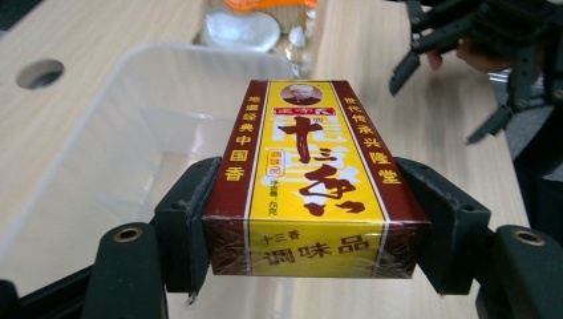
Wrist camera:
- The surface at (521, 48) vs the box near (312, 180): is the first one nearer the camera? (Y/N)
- N
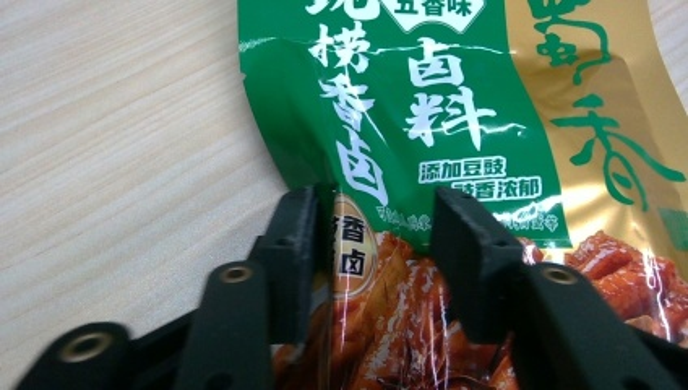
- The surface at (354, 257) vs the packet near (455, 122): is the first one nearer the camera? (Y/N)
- Y
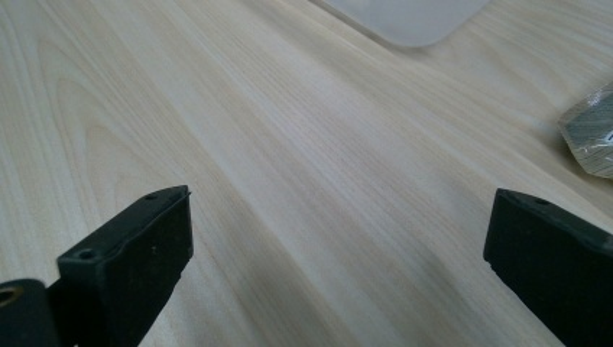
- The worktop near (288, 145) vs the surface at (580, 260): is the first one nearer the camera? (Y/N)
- N
